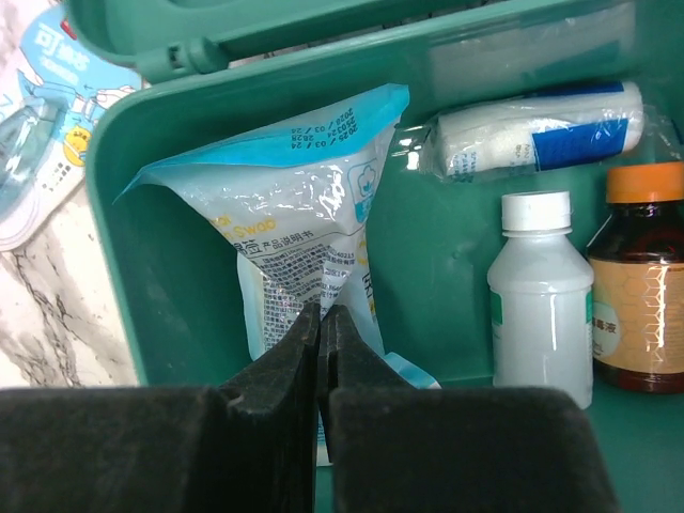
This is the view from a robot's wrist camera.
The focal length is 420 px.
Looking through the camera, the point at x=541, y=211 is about 7.1in away.
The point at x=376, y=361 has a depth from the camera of 3.6in.
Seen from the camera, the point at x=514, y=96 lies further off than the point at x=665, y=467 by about 1.4in.
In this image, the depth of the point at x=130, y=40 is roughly 5.0in.
